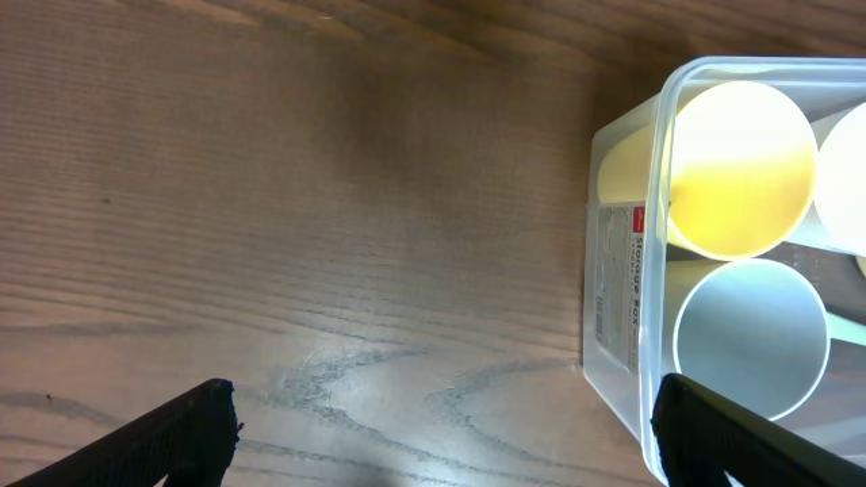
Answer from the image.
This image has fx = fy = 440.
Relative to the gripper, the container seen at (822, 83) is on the right.
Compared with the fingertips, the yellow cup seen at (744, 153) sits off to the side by 15.4 centimeters right.
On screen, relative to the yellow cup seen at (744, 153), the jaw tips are lower.
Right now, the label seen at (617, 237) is 16.5 centimeters from the gripper tips.
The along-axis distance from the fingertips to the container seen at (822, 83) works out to 13.2 centimeters.
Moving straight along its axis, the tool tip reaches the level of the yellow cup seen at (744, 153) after 14.5 centimeters.
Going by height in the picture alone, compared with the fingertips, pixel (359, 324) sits higher.
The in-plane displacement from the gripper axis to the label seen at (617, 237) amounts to 9.3 centimeters right and 2.4 centimeters down.
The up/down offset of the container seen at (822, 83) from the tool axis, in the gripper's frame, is 5.2 centimeters up.
